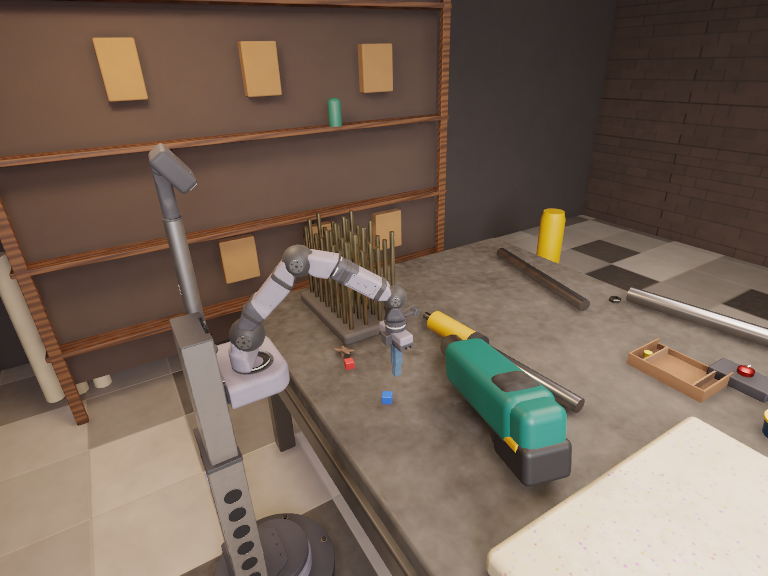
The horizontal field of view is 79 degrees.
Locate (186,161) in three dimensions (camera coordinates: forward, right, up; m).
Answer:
(2.610, -1.111, 0.712)

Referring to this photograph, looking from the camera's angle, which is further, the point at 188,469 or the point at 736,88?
the point at 736,88

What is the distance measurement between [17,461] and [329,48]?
2.89m

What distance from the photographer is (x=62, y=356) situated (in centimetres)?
252.7

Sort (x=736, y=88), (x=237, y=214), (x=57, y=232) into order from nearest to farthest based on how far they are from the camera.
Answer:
1. (x=57, y=232)
2. (x=237, y=214)
3. (x=736, y=88)

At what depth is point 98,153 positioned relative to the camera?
2.27 m

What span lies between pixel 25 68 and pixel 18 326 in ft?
4.48

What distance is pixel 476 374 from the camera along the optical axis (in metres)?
1.36

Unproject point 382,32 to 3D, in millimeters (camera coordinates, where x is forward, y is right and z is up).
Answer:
(2921, -9, 1608)

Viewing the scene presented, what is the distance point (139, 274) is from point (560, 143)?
459.5 cm

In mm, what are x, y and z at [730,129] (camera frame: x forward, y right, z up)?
(4370, 3263, 1492)

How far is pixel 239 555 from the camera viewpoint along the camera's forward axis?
160.9cm

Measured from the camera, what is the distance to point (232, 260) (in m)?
2.90

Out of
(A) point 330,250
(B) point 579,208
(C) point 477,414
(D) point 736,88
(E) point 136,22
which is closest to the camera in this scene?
(C) point 477,414

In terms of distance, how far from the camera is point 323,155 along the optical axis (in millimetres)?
3017

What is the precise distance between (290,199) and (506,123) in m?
2.81

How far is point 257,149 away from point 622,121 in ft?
14.31

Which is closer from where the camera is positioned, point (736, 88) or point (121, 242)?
point (121, 242)

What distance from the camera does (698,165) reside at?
184.32 inches

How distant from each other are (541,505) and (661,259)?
4283mm

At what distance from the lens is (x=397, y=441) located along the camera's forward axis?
1.38 metres

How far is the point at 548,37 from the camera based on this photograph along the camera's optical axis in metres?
4.66
